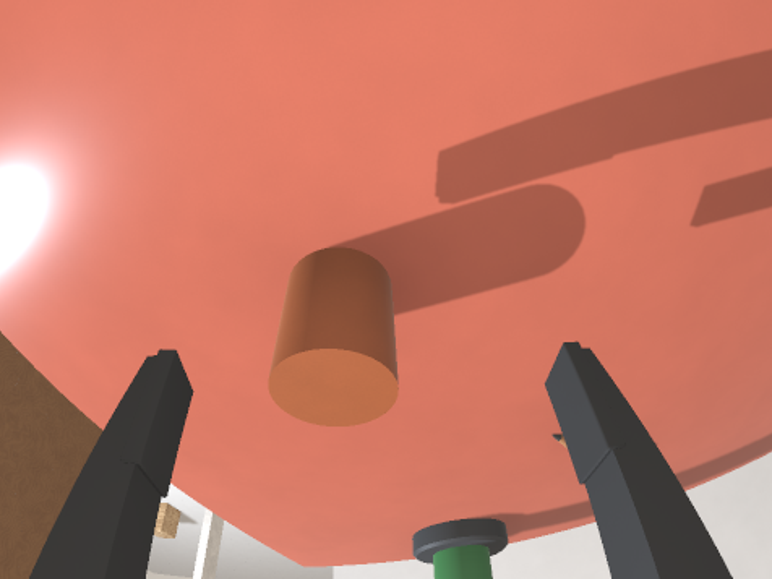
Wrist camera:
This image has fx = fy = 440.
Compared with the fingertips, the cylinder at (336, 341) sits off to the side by 10 millimeters to the left.
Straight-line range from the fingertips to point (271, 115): 83 millimeters.
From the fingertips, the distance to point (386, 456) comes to 160 millimeters.
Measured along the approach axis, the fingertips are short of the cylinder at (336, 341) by 8 millimeters.
